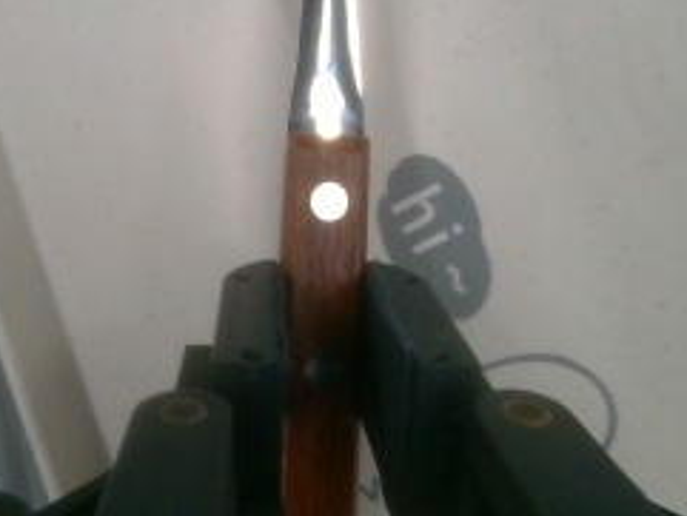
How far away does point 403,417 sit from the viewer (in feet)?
0.244

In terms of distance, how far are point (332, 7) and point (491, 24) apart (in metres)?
0.044

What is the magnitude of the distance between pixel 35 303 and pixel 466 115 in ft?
0.303

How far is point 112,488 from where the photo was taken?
5.4cm

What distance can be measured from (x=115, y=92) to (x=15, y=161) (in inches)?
1.00

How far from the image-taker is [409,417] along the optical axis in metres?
0.074

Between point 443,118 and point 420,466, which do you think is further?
point 443,118

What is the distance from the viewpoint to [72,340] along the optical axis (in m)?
0.122

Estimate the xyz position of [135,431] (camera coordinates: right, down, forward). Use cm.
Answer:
(-2.2, 1.8, 6.2)

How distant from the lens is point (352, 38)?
9.1 cm

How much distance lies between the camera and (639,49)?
0.122m

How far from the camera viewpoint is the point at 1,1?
0.119m

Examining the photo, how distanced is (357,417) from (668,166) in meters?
0.077

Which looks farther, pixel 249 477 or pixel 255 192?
pixel 255 192

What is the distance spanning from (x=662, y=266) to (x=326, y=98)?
7.5 cm

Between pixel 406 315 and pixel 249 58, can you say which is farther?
pixel 249 58

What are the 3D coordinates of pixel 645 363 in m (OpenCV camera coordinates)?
(0.057, 0.020, 0.125)

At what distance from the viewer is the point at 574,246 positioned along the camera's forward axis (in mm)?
124

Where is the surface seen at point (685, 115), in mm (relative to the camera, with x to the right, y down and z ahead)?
(62, -26, 123)

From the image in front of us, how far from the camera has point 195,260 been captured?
0.122m

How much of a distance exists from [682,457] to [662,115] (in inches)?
2.55
